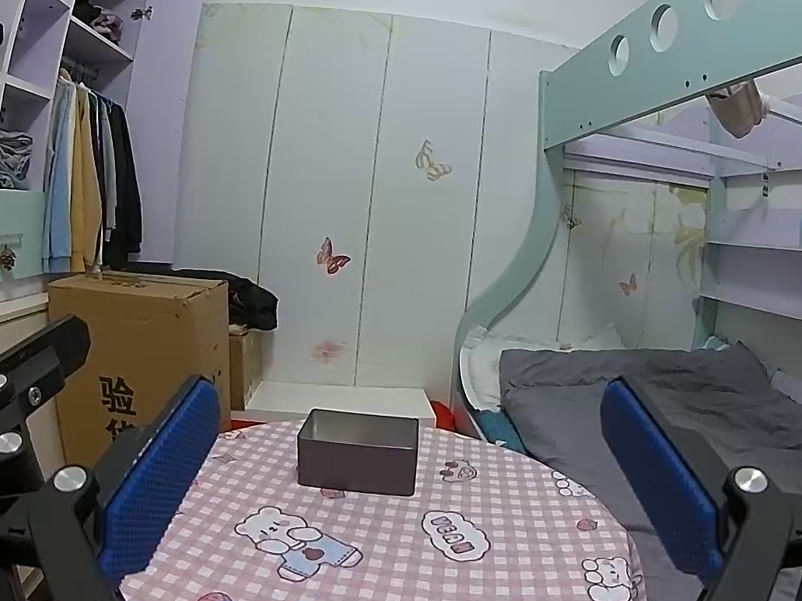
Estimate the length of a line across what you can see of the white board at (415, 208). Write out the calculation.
Physical size ~ 38.2 cm
Edge pixels: (371, 204), (474, 214)
Apparent size = sqrt((474 - 371)**2 + (214 - 204)**2) = 103 px
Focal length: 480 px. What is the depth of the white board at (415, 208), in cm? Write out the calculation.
Depth = focal length * physical size / apparent size = 480 * 38.2 / 103 = 178.0 cm
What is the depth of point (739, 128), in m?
0.858
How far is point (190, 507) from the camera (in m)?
0.424
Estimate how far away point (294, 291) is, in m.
1.739
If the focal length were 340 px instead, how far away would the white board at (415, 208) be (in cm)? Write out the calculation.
Depth = focal length * physical size / apparent size = 340 * 38.2 / 103 = 126.1 cm
